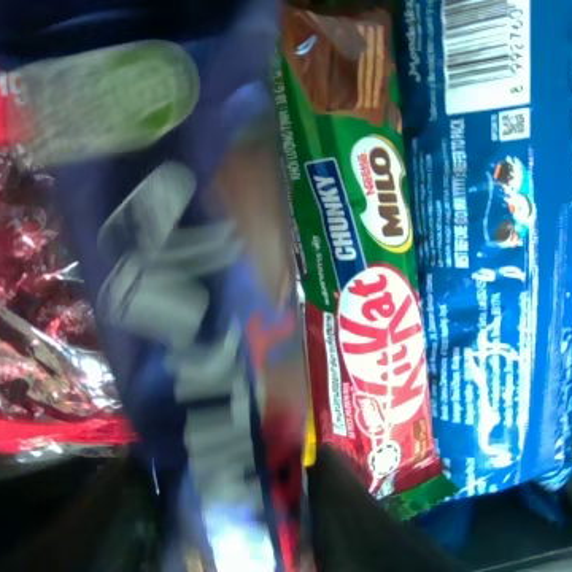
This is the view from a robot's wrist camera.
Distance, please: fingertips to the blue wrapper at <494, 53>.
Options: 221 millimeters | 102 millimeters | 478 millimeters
102 millimeters

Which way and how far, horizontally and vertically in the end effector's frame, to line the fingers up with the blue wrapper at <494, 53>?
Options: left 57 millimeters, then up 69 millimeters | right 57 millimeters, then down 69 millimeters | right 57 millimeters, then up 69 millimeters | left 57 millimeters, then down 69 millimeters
right 57 millimeters, then up 69 millimeters

